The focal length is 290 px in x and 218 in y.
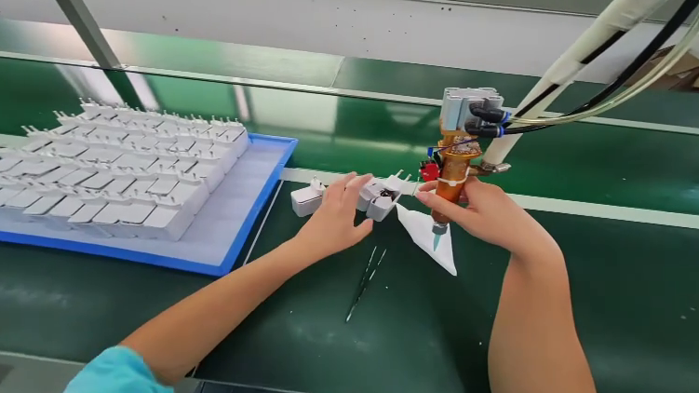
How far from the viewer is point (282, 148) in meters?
0.56

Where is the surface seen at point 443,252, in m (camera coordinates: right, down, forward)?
(0.145, 0.111, 0.485)

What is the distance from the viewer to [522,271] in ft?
0.96

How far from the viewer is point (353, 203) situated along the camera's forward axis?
0.38 metres

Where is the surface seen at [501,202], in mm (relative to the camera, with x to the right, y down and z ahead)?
(147, 6, 291)

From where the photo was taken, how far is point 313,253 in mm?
360

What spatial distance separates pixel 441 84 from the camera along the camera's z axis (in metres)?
1.73

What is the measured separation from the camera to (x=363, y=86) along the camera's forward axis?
1601 mm

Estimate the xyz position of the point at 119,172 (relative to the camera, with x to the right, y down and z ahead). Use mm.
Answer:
(-350, -48, 434)

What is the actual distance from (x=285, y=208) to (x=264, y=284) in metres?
0.21

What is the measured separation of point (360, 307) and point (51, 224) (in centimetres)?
48.3

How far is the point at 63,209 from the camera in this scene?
41.2 centimetres

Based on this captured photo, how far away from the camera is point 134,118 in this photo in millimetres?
539

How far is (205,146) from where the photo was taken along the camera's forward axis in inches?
20.40
